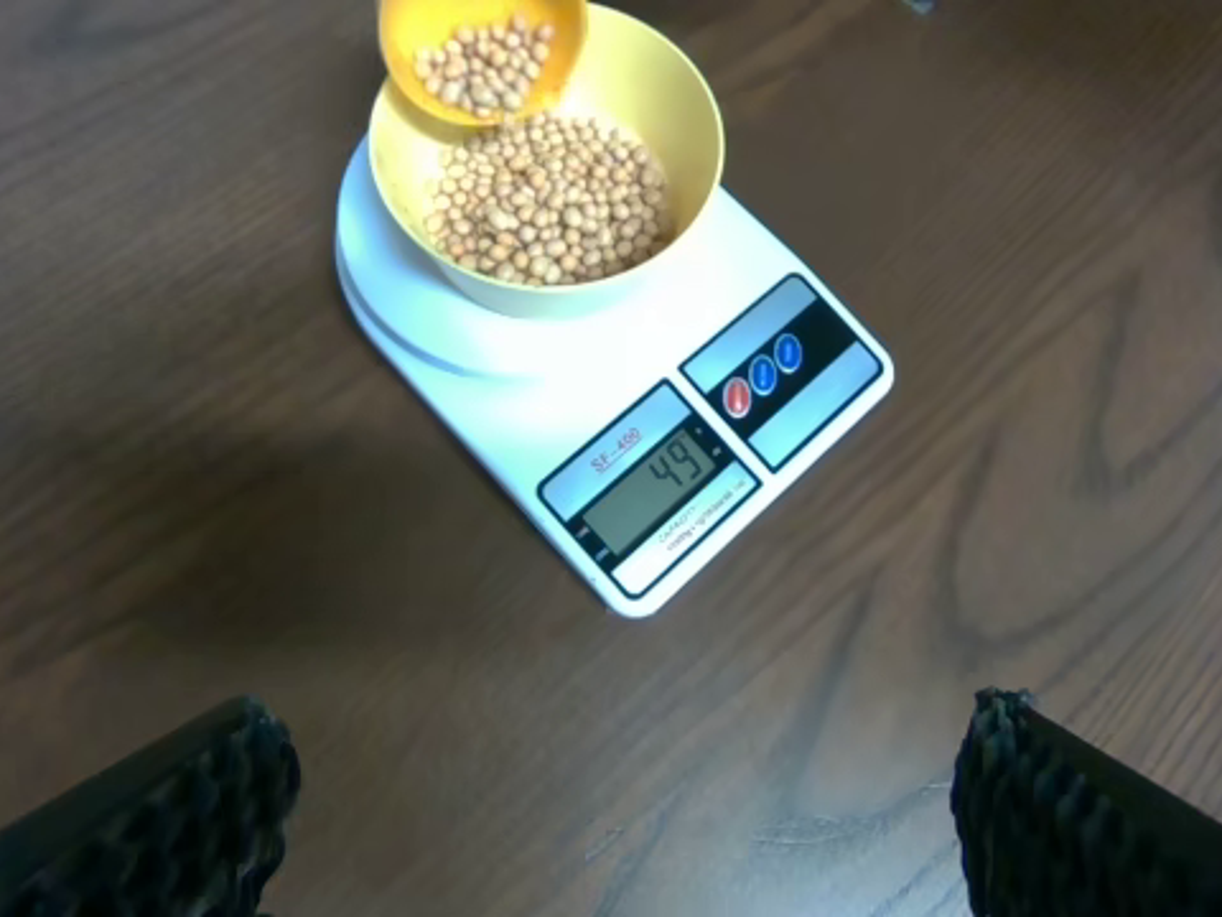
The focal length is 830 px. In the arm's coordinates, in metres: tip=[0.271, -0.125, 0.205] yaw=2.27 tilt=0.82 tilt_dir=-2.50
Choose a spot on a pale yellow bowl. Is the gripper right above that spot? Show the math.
Pale yellow bowl: pixel (665, 115)
Spot straight below the gripper: (597, 765)
Gap right in the image ≈ 0.021 m
Gap up in the image ≈ 0.230 m
Image right, in the arm's axes = (cos(yaw), sin(yaw)) = (cos(2.27), sin(2.27)) = (-0.644, 0.765)
Image up, in the arm's axes = (-sin(yaw), cos(yaw)) = (-0.765, -0.644)
Move = gap right * image right + gap up * image up = 0.021 * (-0.644, 0.765) + 0.230 * (-0.765, -0.644) = (-0.189, -0.132) m
Goal = tip + move = (0.271, -0.125) + (-0.189, -0.132) = (0.082, -0.257) m
Distance to move = sqrt((-0.189)^2 + (-0.132)^2) = 0.231 m
Lined up (within 0.02 m)? 0.231 >= 0.02, so no
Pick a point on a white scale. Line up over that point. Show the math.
White scale: pixel (759, 436)
Spot straight below the gripper: (597, 765)
Gap right in the image ≈ 0.061 m
Gap up in the image ≈ 0.120 m
Image right, in the arm's axes = (cos(yaw), sin(yaw)) = (cos(2.27), sin(2.27)) = (-0.644, 0.765)
Image up, in the arm's axes = (-sin(yaw), cos(yaw)) = (-0.765, -0.644)
Move = gap right * image right + gap up * image up = 0.061 * (-0.644, 0.765) + 0.120 * (-0.765, -0.644) = (-0.131, -0.031) m
Goal = tip + move = (0.271, -0.125) + (-0.131, -0.031) = (0.140, -0.156) m
Distance to move = sqrt((-0.131)^2 + (-0.031)^2) = 0.135 m
Lined up to begin with (within 0.02 m)? 0.135 >= 0.02, so no
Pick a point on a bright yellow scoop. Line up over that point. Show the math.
Bright yellow scoop: pixel (479, 59)
Spot straight below the gripper: (597, 765)
Gap right in the image ≈ -0.047 m
Gap up in the image ≈ 0.237 m
Image right, in the arm's axes = (cos(yaw), sin(yaw)) = (cos(2.27), sin(2.27)) = (-0.644, 0.765)
Image up, in the arm's axes = (-sin(yaw), cos(yaw)) = (-0.765, -0.644)
Move = gap right * image right + gap up * image up = -0.047 * (-0.644, 0.765) + 0.237 * (-0.765, -0.644) = (-0.151, -0.189) m
Goal = tip + move = (0.271, -0.125) + (-0.151, -0.189) = (0.120, -0.314) m
Distance to move = sqrt((-0.151)^2 + (-0.189)^2) = 0.242 m
Lined up to begin with (within 0.02 m)? 0.242 >= 0.02, so no
